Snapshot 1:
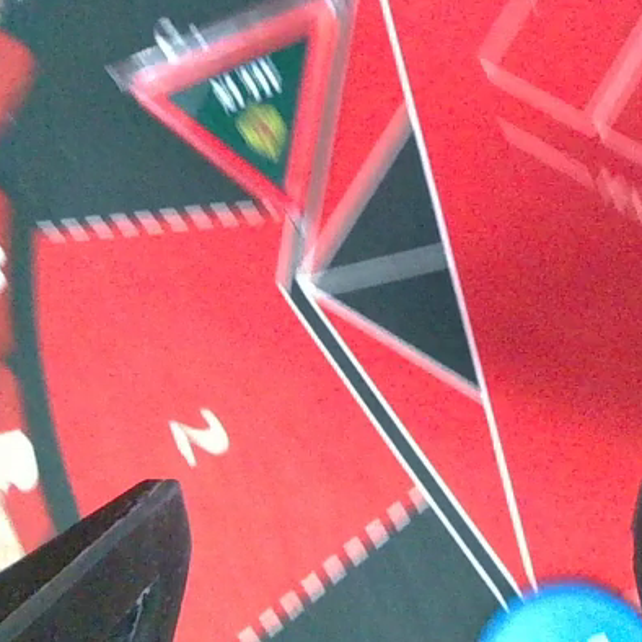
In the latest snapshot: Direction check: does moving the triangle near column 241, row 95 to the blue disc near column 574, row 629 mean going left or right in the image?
right

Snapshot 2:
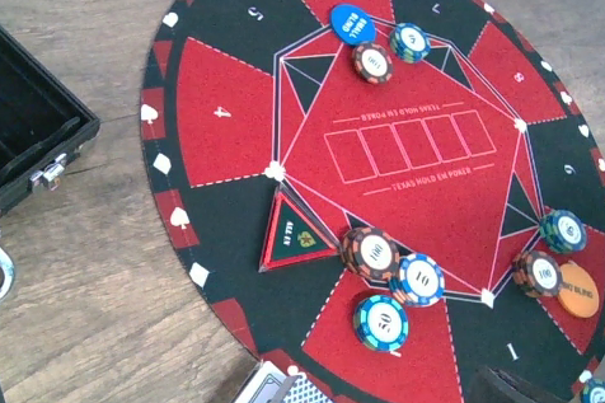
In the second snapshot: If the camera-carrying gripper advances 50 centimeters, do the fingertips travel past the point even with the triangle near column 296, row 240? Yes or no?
yes

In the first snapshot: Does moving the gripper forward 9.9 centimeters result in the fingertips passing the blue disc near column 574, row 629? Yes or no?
yes

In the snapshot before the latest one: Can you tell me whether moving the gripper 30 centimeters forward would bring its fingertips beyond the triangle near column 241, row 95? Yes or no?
yes

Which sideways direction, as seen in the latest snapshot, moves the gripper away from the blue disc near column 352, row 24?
left

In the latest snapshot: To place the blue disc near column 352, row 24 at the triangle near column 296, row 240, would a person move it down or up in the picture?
down

